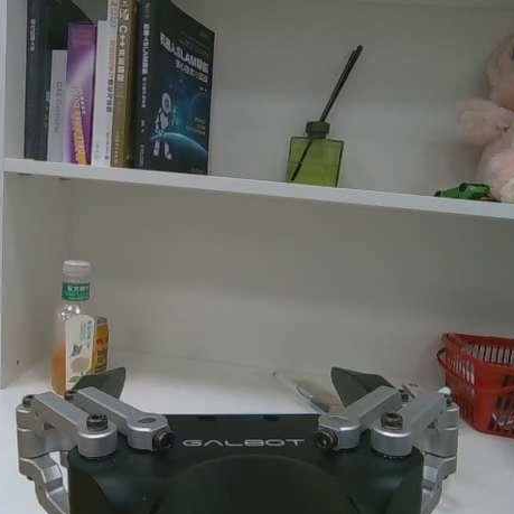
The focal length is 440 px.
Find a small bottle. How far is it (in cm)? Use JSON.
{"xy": [323, 157], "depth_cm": 72.6}
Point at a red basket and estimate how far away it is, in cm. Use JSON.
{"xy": [504, 383], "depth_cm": 62.3}
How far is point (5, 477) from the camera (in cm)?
44.1
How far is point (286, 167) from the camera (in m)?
0.772
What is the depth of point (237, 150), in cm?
77.5
